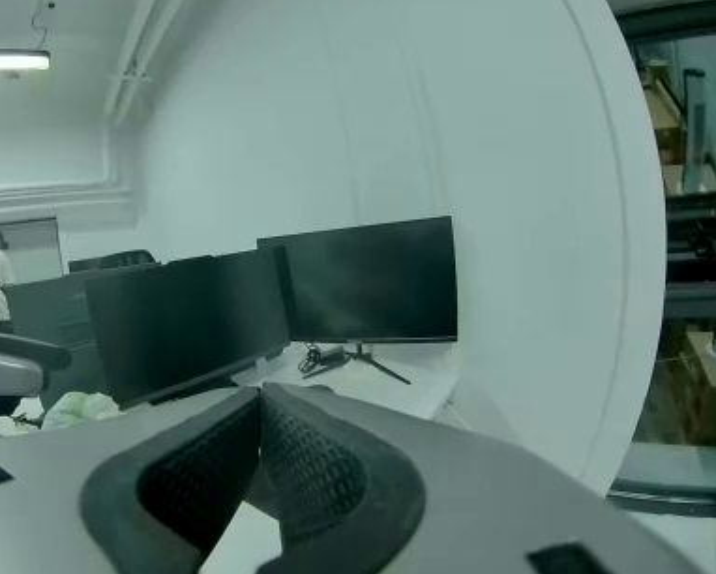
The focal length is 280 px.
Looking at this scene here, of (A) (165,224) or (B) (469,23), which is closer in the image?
(B) (469,23)

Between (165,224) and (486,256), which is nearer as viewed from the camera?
(486,256)

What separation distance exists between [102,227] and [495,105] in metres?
3.758

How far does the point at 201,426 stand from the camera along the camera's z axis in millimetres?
65

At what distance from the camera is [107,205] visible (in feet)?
7.780

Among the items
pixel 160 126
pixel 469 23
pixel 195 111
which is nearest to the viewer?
pixel 469 23

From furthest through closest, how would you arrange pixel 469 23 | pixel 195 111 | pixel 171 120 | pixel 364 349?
pixel 171 120
pixel 195 111
pixel 364 349
pixel 469 23

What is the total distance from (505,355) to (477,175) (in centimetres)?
50.6

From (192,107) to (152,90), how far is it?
1.240 meters

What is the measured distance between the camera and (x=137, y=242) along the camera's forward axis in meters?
2.783

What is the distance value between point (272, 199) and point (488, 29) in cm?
107.7

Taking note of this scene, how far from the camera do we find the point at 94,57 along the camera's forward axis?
1329 mm

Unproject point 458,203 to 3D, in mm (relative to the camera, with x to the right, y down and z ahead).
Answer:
(296, -230, 817)

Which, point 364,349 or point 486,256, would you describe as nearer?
point 486,256

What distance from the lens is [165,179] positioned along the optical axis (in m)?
2.051

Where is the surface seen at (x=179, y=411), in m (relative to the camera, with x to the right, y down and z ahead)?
(-0.049, 0.039, 0.069)

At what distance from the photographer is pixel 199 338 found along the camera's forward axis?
2.098ft

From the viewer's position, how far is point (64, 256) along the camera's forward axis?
6.774 feet

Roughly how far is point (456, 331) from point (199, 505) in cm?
86.7

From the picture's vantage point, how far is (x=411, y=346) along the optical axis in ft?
3.328

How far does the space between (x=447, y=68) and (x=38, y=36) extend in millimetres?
3127

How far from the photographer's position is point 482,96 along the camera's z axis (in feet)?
2.255

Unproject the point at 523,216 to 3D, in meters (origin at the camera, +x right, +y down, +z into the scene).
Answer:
(0.440, -0.167, 0.727)
